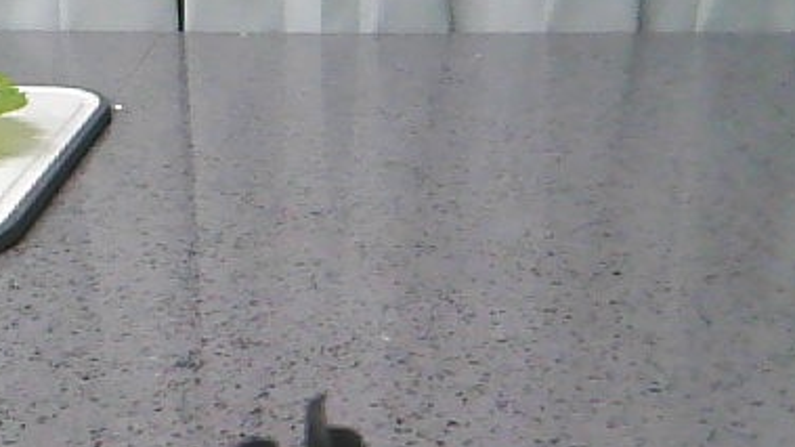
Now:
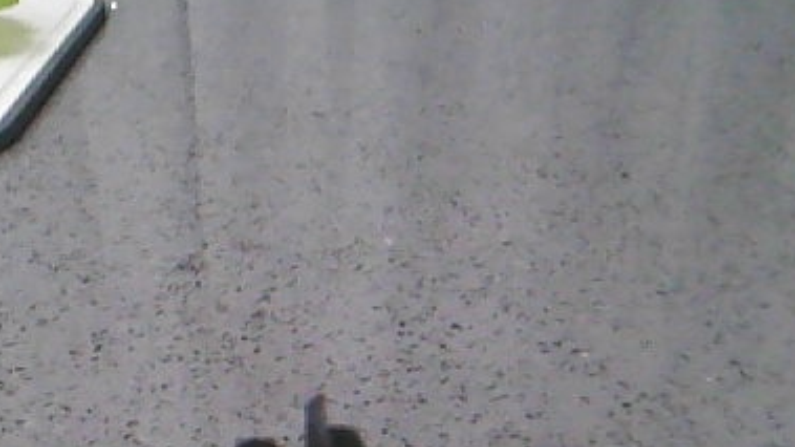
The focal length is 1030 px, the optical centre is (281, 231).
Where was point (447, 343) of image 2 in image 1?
[445, 440]
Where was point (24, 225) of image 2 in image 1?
[26, 323]
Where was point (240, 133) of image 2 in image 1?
[239, 231]
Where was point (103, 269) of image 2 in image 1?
[103, 366]
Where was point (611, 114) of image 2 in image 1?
[603, 213]
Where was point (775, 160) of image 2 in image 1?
[765, 259]
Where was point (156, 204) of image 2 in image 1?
[156, 301]
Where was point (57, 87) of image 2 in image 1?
[61, 185]
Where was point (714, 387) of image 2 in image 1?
out of view
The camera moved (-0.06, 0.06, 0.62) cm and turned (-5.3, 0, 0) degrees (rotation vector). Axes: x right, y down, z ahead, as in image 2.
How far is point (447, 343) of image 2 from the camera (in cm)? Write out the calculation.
Same point in image 1: (445, 440)
Lens distortion: small
Corrected for the turn = (445, 440) rotated by (5.3, 0, 0) degrees = (443, 342)
Shift in x = 443 - 447 = -4 px, too small to triangulate
Depth by eye ≈ 28.8 cm
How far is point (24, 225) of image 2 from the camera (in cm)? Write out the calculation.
Same point in image 1: (26, 323)
Lens distortion: small
Corrected for the turn = (26, 323) rotated by (5.3, 0, 0) degrees = (27, 227)
Shift in x = 27 - 24 = 3 px, too small to triangulate
Depth by eye ≈ 34.9 cm
